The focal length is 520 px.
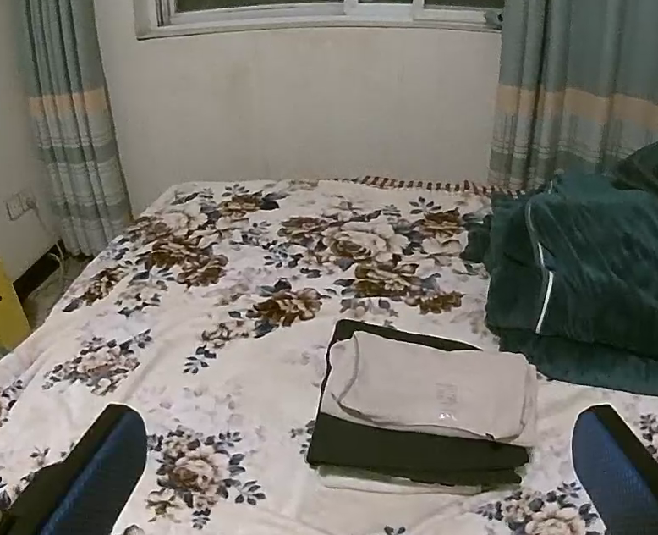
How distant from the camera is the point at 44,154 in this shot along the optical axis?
2030mm

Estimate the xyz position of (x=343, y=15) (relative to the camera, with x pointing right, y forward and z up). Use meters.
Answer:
(0.045, 1.703, 0.899)

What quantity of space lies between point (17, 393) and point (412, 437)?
82.4 cm

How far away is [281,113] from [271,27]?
32.6cm

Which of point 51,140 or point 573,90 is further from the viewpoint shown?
point 51,140

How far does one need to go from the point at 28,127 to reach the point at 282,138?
1201 millimetres

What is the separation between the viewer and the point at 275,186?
167.5cm

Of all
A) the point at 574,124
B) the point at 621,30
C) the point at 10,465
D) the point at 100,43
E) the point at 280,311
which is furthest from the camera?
the point at 100,43

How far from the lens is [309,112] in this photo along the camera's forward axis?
183.5 centimetres

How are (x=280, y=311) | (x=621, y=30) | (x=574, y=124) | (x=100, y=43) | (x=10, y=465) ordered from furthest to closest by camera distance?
(x=100, y=43) → (x=574, y=124) → (x=621, y=30) → (x=280, y=311) → (x=10, y=465)

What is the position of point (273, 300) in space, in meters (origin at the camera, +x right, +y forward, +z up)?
(-0.127, 1.182, -0.075)

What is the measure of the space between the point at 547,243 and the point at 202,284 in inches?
31.67

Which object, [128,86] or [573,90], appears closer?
[573,90]

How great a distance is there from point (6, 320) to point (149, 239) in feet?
2.57

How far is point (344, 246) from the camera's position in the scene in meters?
1.35

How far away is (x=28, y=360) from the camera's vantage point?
1.03 metres

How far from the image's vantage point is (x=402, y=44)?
5.368 ft

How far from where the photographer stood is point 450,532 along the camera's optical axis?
70.0 centimetres

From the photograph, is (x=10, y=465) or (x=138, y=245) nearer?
(x=10, y=465)

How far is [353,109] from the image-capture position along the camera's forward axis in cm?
179.1

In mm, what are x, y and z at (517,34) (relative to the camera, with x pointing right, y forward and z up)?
(574, 1409, 719)

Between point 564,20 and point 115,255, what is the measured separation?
1.52 metres

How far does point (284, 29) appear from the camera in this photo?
5.582 feet
